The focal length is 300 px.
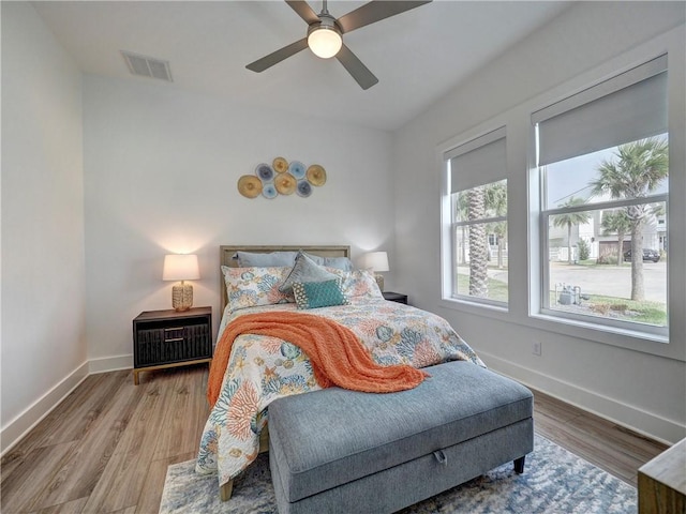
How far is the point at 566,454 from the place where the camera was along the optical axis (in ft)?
5.52

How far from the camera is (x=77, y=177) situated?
9.17ft

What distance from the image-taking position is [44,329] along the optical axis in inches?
87.9

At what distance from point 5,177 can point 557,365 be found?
404cm

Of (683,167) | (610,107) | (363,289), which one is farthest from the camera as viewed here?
(363,289)

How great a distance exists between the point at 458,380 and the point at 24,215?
2.94 metres

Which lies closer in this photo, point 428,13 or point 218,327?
point 428,13

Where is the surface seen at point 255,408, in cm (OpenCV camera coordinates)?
(-42, 73, 145)

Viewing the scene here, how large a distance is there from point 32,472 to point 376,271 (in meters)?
3.31

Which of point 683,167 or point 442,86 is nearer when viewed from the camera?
point 683,167

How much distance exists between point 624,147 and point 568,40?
912 millimetres

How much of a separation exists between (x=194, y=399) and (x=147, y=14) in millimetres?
2941

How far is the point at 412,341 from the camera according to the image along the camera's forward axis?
1.92m

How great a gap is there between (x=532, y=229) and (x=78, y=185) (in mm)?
4127

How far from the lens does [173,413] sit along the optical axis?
218 cm

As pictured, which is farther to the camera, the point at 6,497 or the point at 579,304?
the point at 579,304

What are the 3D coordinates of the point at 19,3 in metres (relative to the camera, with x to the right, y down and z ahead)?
(-2.18, -1.71, 2.01)

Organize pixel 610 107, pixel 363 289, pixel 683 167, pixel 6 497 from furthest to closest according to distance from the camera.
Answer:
pixel 363 289 → pixel 610 107 → pixel 683 167 → pixel 6 497

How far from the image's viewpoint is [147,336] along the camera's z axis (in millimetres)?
2723

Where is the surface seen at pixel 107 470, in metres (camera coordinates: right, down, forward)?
(-1.26, 1.15, 1.60)

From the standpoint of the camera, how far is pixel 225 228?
11.3 feet

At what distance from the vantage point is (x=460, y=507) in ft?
4.47

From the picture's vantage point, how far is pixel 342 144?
403 cm
